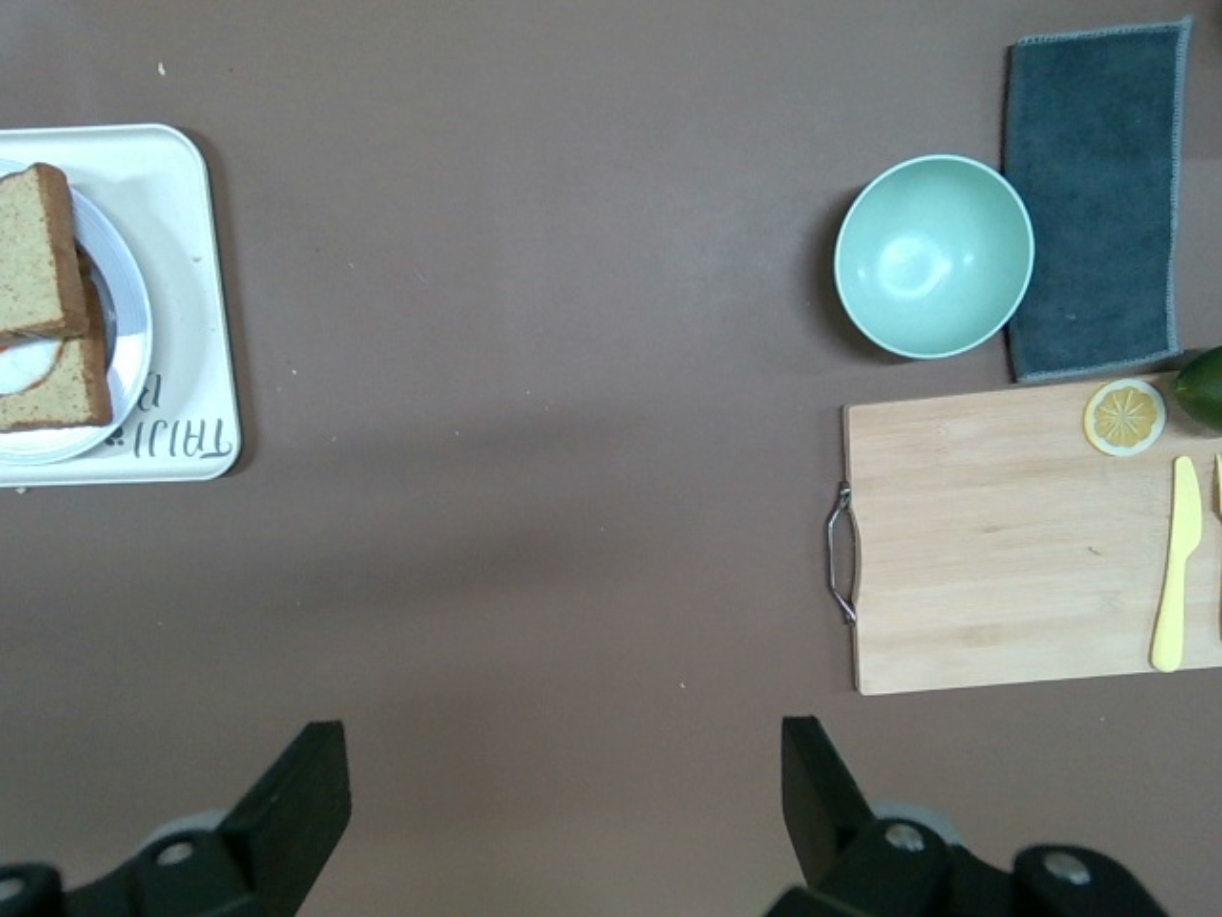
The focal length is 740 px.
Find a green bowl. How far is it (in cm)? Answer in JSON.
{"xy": [936, 247], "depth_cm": 52.8}
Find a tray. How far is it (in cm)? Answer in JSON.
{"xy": [1012, 545], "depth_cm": 56.7}
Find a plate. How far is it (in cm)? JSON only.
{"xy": [117, 276], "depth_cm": 55.9}
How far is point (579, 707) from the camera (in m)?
0.613
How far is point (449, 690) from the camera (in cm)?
61.4
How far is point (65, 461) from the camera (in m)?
0.589
